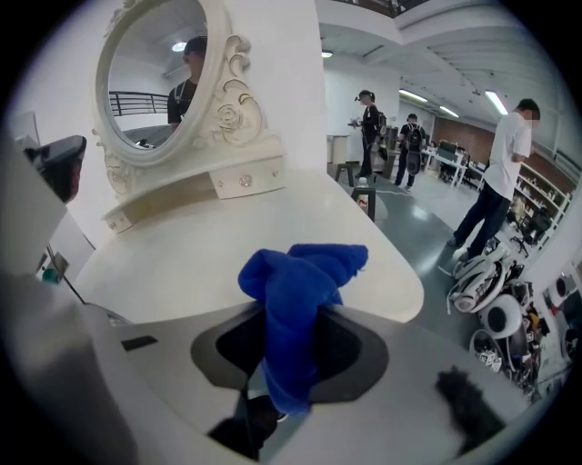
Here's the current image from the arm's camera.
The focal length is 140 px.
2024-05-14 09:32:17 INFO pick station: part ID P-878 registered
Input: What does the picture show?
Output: The picture shows a gripper holding a blue cloth in front of a white dressing table, with people standing in a large room behind it.
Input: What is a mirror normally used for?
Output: Seeing one's reflection
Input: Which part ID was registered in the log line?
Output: The registered part ID was P-878.
Input: I want to know how far the bunched blue cloth at pixel (300, 300) is from the spot at pixel (209, 140).
Output: I'd say 45 cm.
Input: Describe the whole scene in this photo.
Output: A gripper holds a bunched blue cloth over a white vanity table with an ornate oval mirror. Behind it is a bright, open workspace where several people are standing. Various pieces of equipment are piled on the floor at the right.
Input: What's the depth of the bunched blue cloth at pixel (300, 300) in this frame?
Output: 8 cm, roughly.
